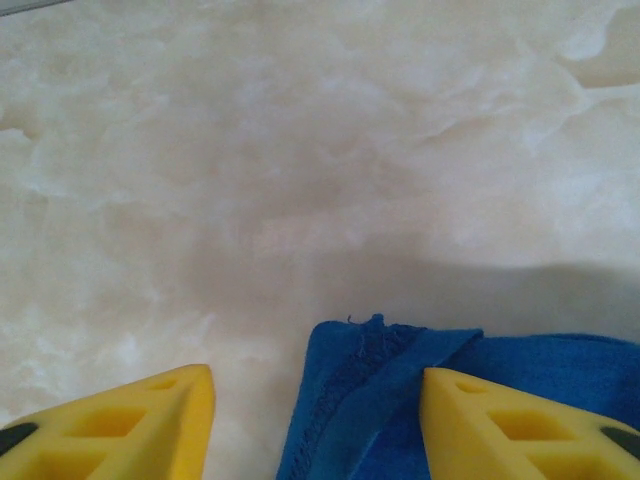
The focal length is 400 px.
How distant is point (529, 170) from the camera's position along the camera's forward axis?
115mm

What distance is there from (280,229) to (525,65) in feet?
0.294

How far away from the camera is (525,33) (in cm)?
11.8

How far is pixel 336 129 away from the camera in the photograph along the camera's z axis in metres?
0.126

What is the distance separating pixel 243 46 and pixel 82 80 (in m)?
0.063

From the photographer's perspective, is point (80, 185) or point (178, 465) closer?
point (178, 465)

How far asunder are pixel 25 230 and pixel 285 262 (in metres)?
0.101

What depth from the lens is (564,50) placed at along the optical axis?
115 mm

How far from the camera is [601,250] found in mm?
110

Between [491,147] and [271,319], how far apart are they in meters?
0.086

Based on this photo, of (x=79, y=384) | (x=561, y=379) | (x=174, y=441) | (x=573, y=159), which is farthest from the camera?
(x=79, y=384)

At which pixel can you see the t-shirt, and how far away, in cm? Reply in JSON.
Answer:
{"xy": [380, 401], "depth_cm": 9.3}

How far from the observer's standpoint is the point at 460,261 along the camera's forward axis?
0.384 ft

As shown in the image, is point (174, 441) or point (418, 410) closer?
point (174, 441)

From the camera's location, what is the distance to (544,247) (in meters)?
0.113

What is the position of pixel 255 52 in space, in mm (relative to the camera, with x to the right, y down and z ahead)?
(-20, -65, 133)

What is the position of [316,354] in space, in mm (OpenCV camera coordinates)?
(1, 30, 107)

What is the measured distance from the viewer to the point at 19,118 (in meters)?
0.149
